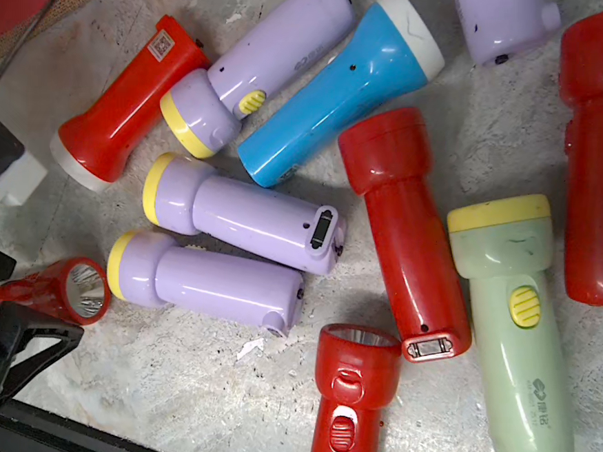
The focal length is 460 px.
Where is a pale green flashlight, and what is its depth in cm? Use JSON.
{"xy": [498, 232], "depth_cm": 21.5}
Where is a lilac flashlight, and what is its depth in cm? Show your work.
Position in the image: (278, 227)
Edge pixels: (234, 244), (253, 185)
Size in the image = sqrt((253 - 234)**2 + (244 - 185)**2) = 62 px
Real size ~ 3.5 cm
Distance from the camera = focal length * real size / size in the image = 460 * 3.5 / 62 = 26.0 cm
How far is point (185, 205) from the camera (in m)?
0.278
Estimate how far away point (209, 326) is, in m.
0.318
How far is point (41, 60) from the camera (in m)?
0.373
